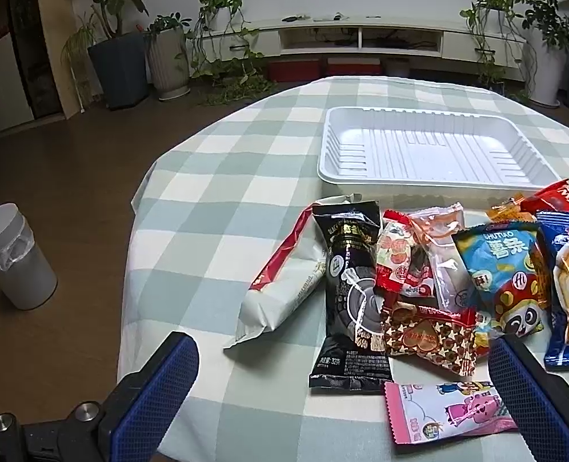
I'm trying to figure out if the spot at pixel (249, 398) or the spot at pixel (92, 366) is closer to the camera. Which?
Answer:
spot at pixel (249, 398)
What depth does the camera see the spot at pixel (109, 405) at in centimetres? Number only.
Answer:
7.1
I want the one farther from the camera, the spot at pixel (166, 99) or the spot at pixel (536, 74).
Answer:
spot at pixel (166, 99)
From the camera, how far is the spot at pixel (506, 272) in centimetres? Number only.
Answer:
19.1
What is the depth value of the spot at pixel (211, 434) in centimetres? Number only.
Answer:
19.9
Determine the distance from the spot at pixel (109, 405) to the spot at pixel (211, 434). Use centimetres. Number only.
Answer:
15.6
